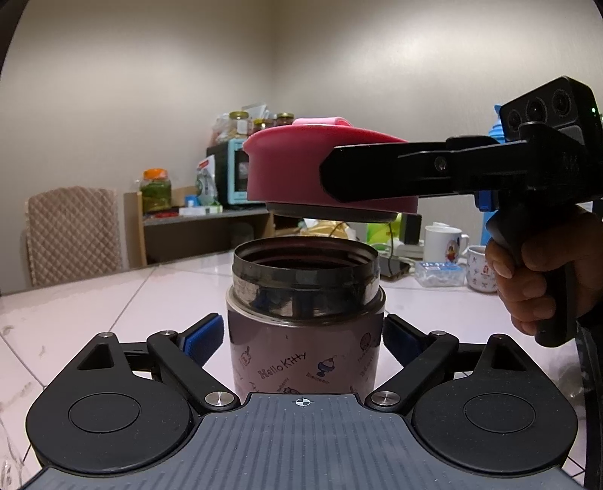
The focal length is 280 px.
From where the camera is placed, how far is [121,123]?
38.45 inches

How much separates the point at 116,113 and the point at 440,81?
1.359m

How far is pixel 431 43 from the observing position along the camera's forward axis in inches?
33.02

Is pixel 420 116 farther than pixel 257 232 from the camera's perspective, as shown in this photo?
No

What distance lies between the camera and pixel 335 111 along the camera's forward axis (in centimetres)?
118.8

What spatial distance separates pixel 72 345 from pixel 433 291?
1.701ft

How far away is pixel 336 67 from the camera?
1.134 m

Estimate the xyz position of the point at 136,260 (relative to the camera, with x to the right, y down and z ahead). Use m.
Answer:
(-0.576, 0.042, 0.881)

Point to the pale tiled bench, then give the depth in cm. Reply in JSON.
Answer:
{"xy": [113, 302], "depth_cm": 37.3}

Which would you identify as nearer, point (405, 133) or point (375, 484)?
point (375, 484)

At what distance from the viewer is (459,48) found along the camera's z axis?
2.530 ft

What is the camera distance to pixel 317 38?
115.9cm

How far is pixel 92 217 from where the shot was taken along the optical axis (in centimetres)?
87.5

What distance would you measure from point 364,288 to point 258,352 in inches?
1.94

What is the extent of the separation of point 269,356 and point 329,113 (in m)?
1.294

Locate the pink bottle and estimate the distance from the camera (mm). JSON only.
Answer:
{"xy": [305, 339], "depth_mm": 102}

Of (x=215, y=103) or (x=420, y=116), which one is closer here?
(x=420, y=116)

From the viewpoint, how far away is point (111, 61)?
85.1cm

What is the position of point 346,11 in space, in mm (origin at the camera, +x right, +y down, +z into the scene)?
(232, -1177, 1025)
